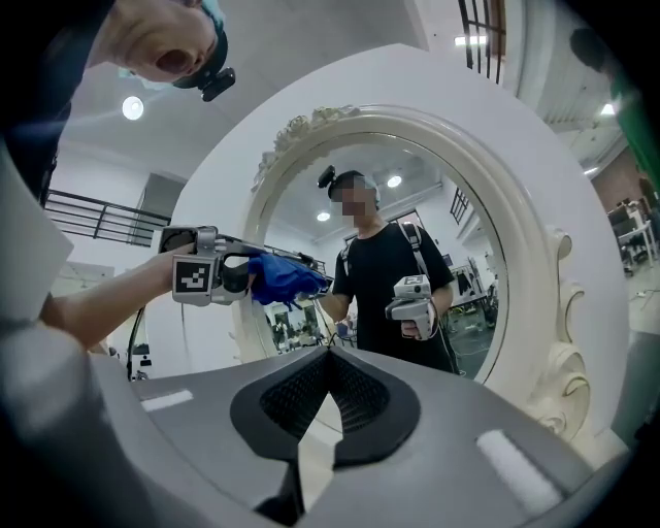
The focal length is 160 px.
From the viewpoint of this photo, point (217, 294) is 20.4 cm away.
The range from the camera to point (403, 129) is 18.4 cm.
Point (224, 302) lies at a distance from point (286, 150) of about 35.2 cm.
